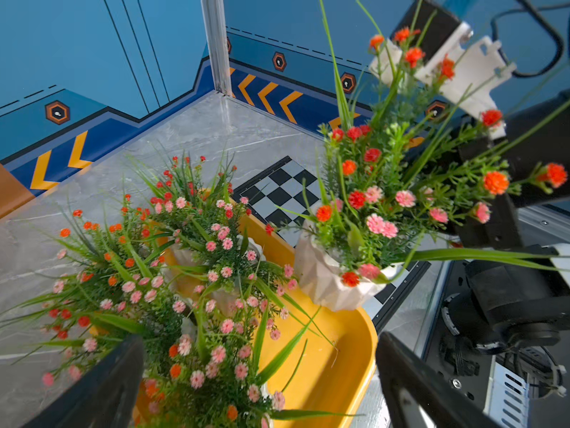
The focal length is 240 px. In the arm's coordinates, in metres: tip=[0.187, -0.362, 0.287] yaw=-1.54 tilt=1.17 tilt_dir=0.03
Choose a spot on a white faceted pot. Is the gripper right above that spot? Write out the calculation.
White faceted pot: at (316, 268)
Where the gripper would land: (259, 385)
Offset right in the image ≈ 0.048 m
Offset up in the image ≈ 0.075 m
Image right, in the arm's axes = (cos(yaw), sin(yaw)) = (cos(-1.54), sin(-1.54)) = (0.031, -1.000)
Image up, in the arm's axes = (-sin(yaw), cos(yaw)) = (1.000, 0.031)
Move = offset right × image right + offset up × image up = 0.048 × (0.031, -1.000) + 0.075 × (1.000, 0.031) = (0.076, -0.046) m
New position = tip + move = (0.187, -0.362) + (0.076, -0.046) = (0.263, -0.408) m
Length of the move = √(0.076² + (-0.046)²) = 0.089 m
Lined up (within 0.02 m)? 0.089 ≥ 0.02, so no
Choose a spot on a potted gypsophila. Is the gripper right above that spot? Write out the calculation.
Potted gypsophila: at (393, 199)
Where the gripper would land: (259, 385)
Offset right in the image ≈ 0.080 m
Offset up in the image ≈ 0.077 m
Image right, in the arm's axes = (cos(yaw), sin(yaw)) = (cos(-1.54), sin(-1.54)) = (0.031, -1.000)
Image up, in the arm's axes = (-sin(yaw), cos(yaw)) = (1.000, 0.031)
Move = offset right × image right + offset up × image up = 0.080 × (0.031, -1.000) + 0.077 × (1.000, 0.031) = (0.079, -0.078) m
New position = tip + move = (0.187, -0.362) + (0.079, -0.078) = (0.266, -0.440) m
Length of the move = √(0.079² + (-0.078)²) = 0.111 m
Lined up (within 0.02 m)? 0.111 ≥ 0.02, so no
